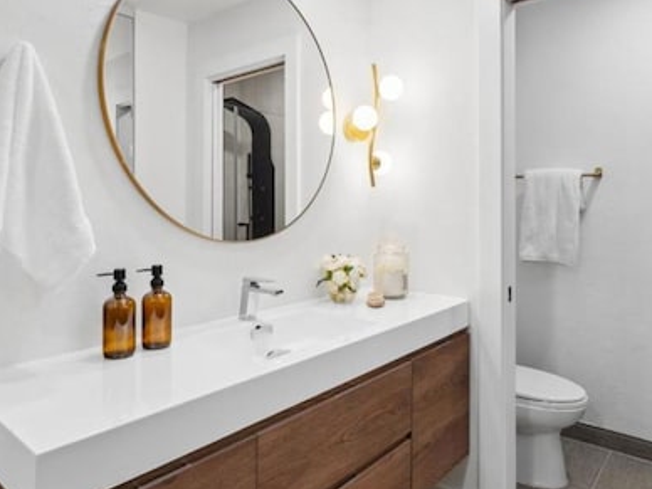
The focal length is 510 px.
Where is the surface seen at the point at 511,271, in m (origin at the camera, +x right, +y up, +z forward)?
(0.72, -0.10, 1.95)

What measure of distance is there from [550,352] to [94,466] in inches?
96.9

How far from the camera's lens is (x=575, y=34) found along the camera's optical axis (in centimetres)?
253

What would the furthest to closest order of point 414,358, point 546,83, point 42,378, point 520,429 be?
1. point 546,83
2. point 520,429
3. point 414,358
4. point 42,378

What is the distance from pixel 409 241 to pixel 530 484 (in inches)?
46.9

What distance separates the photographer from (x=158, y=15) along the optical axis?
147 cm

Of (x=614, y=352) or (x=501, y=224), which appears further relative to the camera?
(x=614, y=352)

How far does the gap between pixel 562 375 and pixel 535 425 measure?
65 centimetres

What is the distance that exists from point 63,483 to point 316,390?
0.59 meters

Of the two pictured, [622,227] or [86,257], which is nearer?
[86,257]

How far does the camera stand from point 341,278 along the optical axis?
76.3 inches

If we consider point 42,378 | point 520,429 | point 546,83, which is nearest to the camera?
point 42,378

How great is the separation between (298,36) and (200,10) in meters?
0.43

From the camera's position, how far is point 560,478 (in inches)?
88.1

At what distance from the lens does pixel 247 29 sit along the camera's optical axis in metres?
1.70

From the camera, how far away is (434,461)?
5.87 ft

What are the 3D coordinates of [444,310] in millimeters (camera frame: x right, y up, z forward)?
(420, -228, 1799)

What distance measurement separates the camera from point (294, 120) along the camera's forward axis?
1.89 meters

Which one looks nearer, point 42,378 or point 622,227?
point 42,378

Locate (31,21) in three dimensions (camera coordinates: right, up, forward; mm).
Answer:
(-715, 545, 1225)

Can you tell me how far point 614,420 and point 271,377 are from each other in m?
2.16

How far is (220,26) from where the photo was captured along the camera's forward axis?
63.8 inches

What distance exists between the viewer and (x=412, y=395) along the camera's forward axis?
5.43ft
